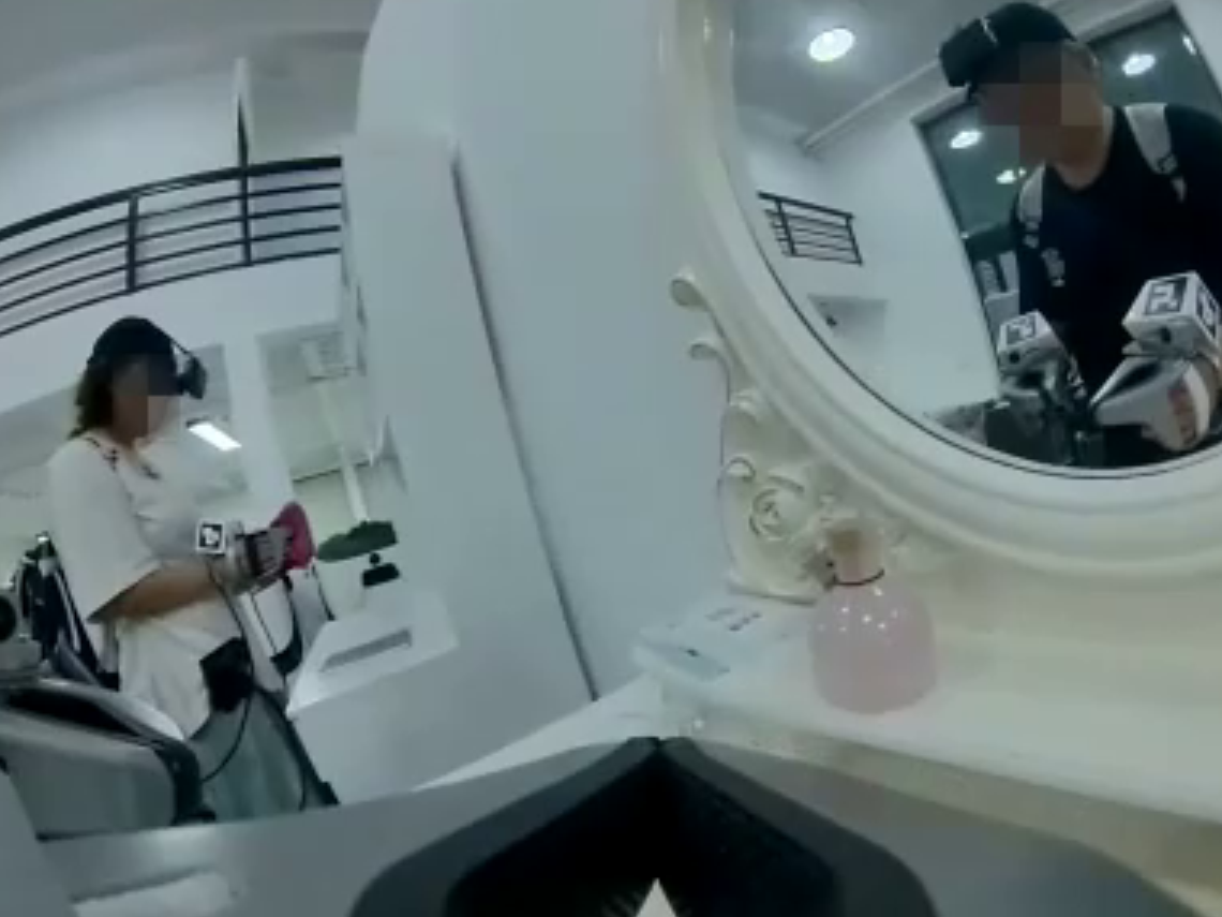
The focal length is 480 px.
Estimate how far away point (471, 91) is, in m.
0.82
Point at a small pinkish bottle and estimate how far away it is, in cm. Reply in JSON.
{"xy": [866, 635], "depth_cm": 26.1}
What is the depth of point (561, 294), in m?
0.71
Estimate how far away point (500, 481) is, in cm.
100.4
